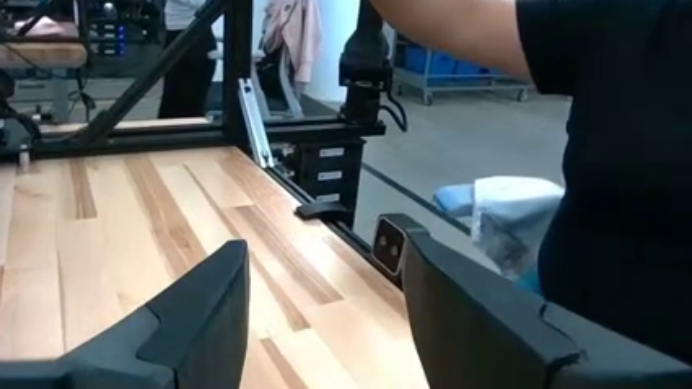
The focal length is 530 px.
When the surface at <372, 306> and the surface at <365, 363> are compared by camera distance, the farther is the surface at <372, 306>.
Comparing the surface at <150, 240> with the surface at <201, 187>, the object at greater depth is the surface at <201, 187>.
The camera sees the surface at <280, 124> at a depth of 34.9 inches.
Between the surface at <262, 187> and the surface at <352, 194>, the one that lies farther from the camera is the surface at <352, 194>.
